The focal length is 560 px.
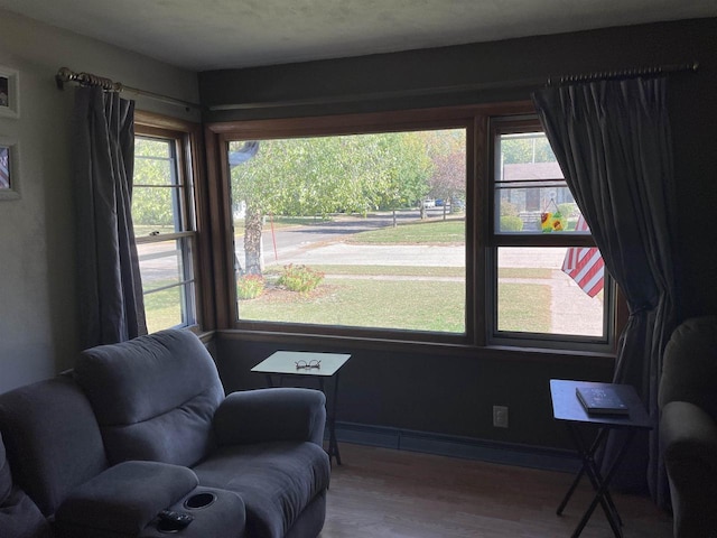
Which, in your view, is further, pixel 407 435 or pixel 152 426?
pixel 407 435

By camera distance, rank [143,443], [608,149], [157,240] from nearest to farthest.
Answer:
1. [143,443]
2. [608,149]
3. [157,240]

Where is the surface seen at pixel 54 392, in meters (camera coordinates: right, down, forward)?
(-1.17, 0.48, 2.14)

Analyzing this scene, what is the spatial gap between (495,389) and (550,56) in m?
1.86

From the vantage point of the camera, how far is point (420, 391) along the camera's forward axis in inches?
135

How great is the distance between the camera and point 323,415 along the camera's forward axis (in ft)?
8.81

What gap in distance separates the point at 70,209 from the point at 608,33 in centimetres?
282

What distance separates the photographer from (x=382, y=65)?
3.24 m

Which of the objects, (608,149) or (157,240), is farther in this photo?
(157,240)

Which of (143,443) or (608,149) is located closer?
(143,443)

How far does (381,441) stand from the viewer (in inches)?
138

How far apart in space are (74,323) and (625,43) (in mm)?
3084

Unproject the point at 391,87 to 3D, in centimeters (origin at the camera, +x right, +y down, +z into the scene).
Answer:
(19, -105, 323)

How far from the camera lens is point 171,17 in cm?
254

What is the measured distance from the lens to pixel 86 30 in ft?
8.80

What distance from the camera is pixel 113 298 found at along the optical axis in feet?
8.91

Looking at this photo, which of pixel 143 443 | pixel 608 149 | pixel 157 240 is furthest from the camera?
pixel 157 240

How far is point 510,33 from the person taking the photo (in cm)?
288

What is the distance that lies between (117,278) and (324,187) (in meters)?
1.38

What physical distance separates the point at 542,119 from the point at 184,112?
2.12m

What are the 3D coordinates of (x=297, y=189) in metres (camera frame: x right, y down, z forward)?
(-0.39, -0.51, 3.60)

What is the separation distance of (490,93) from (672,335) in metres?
1.55

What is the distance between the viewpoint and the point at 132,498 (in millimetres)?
1827
